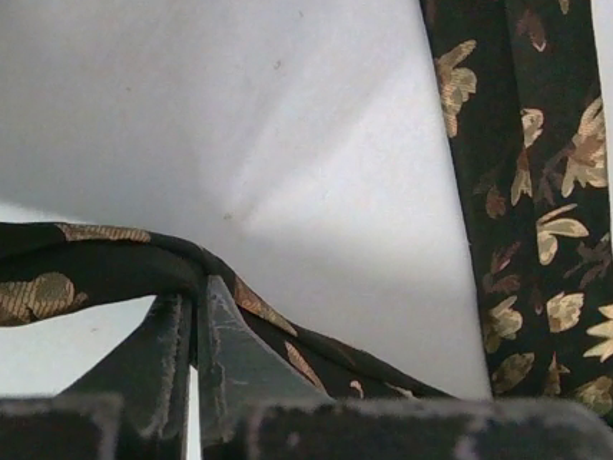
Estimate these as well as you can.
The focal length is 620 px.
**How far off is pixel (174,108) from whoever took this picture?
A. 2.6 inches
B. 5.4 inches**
B

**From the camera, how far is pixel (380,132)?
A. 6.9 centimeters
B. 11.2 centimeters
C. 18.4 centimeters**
C

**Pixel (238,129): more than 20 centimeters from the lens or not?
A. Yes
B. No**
B

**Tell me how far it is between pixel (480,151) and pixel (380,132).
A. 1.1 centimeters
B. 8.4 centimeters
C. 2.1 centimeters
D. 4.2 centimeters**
D

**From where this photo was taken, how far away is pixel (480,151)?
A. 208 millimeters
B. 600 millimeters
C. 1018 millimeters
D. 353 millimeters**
A

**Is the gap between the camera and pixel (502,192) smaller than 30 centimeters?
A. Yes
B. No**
A

